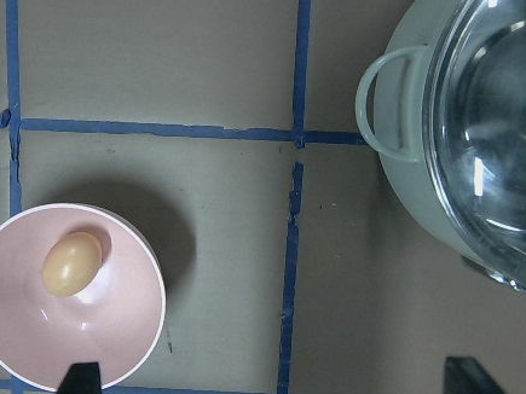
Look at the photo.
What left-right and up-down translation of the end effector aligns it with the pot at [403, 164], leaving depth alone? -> Right: 109 millimeters / up: 37 millimeters
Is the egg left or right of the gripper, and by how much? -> Left: 137 millimeters
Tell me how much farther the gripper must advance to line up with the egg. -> 284 millimeters
